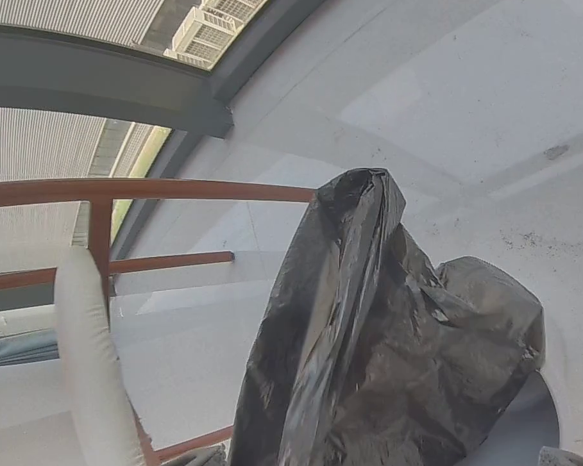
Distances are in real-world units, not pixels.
distance from the spot at pixel (x=236, y=43) to the spot at pixel (x=432, y=127) is roughly 60.2 cm
The spot at pixel (x=481, y=237) sits 42.2 cm from the camera.
In this photo, of the spot at pixel (x=432, y=127) and the spot at pixel (x=159, y=96), the more distant one is the spot at pixel (x=159, y=96).
In this photo, of the spot at pixel (x=236, y=43) and the spot at pixel (x=489, y=113), the one closer to the camera is the spot at pixel (x=489, y=113).
From the viewpoint of this photo, the spot at pixel (x=338, y=83) is 64.9 cm away.
